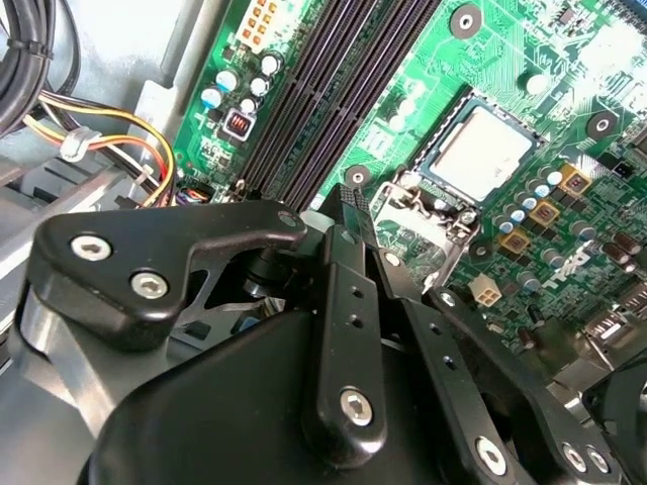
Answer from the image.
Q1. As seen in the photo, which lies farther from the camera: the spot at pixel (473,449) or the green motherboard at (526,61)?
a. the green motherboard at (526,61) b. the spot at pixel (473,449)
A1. a

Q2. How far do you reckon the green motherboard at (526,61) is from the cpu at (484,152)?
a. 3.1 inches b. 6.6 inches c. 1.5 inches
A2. c

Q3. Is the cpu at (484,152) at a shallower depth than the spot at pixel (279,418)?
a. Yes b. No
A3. b

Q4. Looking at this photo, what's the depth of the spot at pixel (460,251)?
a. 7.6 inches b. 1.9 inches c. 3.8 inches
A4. a

